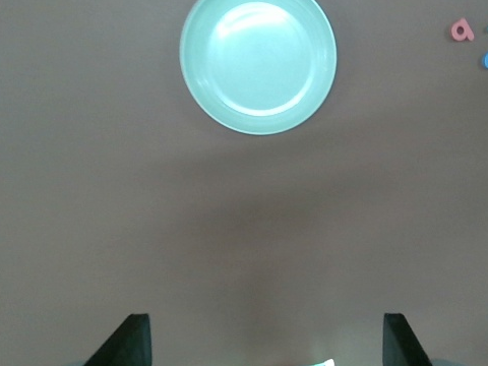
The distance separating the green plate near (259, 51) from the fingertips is 421 millimetres.
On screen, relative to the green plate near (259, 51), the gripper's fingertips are lower.
